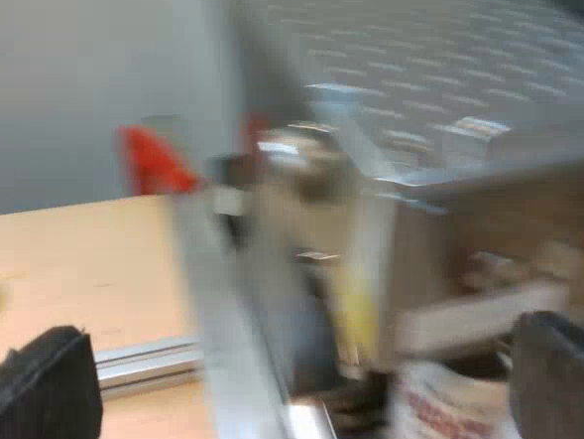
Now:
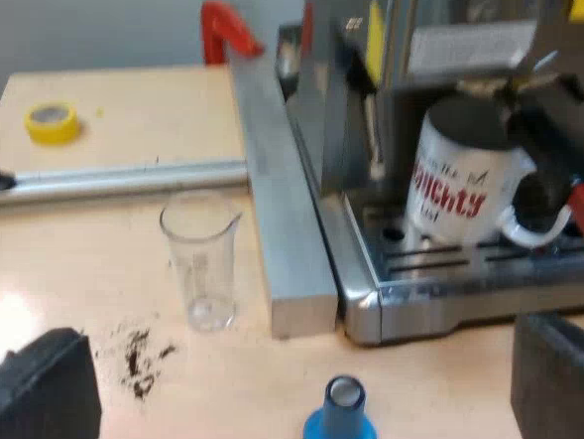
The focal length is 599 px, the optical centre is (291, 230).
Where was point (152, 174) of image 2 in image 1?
hidden
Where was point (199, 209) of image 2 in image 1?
out of view
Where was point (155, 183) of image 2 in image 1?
hidden
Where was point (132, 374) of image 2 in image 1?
out of view
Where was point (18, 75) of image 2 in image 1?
out of view
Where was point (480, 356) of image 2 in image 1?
out of view
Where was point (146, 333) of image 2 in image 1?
out of view
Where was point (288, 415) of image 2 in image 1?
out of view
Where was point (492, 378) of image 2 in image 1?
out of view
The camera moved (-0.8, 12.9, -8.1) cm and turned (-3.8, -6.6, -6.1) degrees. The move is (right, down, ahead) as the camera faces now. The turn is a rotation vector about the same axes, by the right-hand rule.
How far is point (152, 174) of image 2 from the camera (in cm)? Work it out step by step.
In image 1: hidden, so can't triangulate
Estimated depth ≈ 60.8 cm
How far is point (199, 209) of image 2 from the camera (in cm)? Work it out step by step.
In image 1: out of view, so can't triangulate
Estimated depth ≈ 45.2 cm
